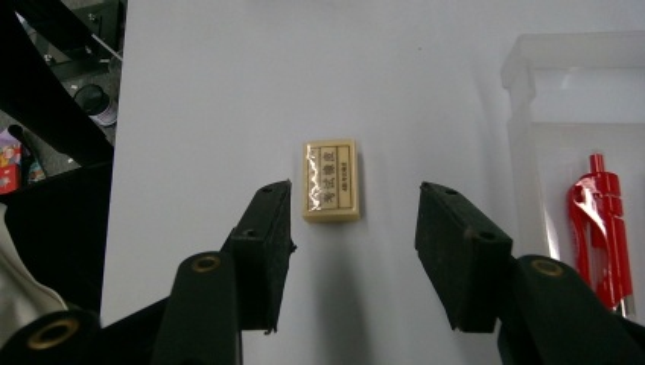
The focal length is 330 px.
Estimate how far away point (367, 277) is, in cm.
13.1
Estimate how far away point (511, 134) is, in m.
0.141
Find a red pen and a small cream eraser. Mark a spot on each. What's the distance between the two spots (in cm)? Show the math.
Red pen: at (594, 203), depth ≈ 12.1 cm
Small cream eraser: at (330, 206), depth ≈ 13.0 cm
Difference in the image plane ≈ 9.7 cm
Depth difference = 13.0 − 12.1 = 0.9 cm
Total distance = √(difference in the image plane² + depth difference²) = √(9.7² + 0.9²) = 9.7 cm
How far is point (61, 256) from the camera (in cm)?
25.7
